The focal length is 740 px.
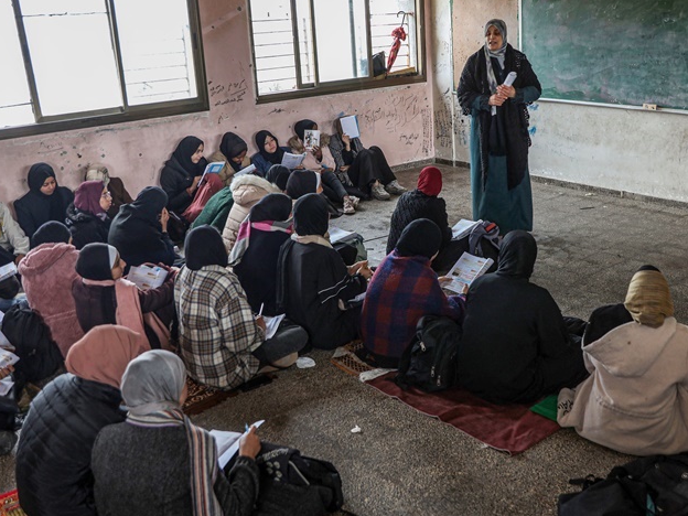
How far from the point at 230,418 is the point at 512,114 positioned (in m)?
3.38

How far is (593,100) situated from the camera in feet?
24.4

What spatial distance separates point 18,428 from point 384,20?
21.3 feet

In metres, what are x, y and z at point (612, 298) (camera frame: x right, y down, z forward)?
(1.86, 0.28, 4.98)

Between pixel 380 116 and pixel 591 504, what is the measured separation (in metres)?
6.70

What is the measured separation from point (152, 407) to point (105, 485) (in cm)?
30

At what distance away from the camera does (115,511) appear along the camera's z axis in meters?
2.41

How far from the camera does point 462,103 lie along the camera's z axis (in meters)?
6.00

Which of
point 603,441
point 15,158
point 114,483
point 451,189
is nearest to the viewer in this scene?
point 114,483

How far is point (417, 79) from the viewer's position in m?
9.16

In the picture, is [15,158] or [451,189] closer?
[15,158]

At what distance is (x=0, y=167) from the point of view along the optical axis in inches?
258

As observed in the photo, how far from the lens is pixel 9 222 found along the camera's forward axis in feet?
20.1

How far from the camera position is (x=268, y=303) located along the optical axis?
4647 mm

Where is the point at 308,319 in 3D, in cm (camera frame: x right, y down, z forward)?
(-20, 35, 430)

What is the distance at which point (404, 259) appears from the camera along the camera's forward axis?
3945mm

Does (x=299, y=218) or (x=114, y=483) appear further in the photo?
(x=299, y=218)

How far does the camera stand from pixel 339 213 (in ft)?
24.6

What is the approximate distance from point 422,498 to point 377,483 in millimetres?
225

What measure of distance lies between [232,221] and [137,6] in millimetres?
2992

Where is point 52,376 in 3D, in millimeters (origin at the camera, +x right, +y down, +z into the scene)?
(-1588, 648, 4226)

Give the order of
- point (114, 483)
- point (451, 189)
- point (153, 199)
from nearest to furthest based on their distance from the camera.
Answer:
point (114, 483)
point (153, 199)
point (451, 189)

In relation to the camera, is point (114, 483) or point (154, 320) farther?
point (154, 320)
